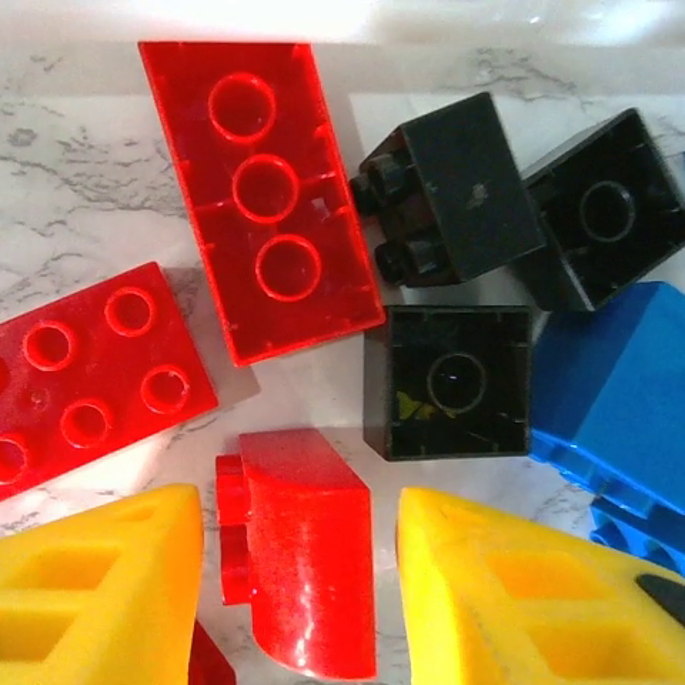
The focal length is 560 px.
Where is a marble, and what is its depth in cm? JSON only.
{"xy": [9, 181], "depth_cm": 12.1}
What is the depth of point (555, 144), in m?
0.139
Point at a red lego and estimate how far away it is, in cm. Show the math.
Position in the image: (244, 114)
Opposite edges: (223, 44), (312, 343)
Size in pixels = √((312 - 223)² + (343 - 44)²) = 312 px
Actual size ≈ 6.0 cm
Depth = focal length × actual size / size in pixels = 560 × 6.0 / 312 = 10.8 cm
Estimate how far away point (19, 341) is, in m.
0.104
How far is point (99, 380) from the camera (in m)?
0.106
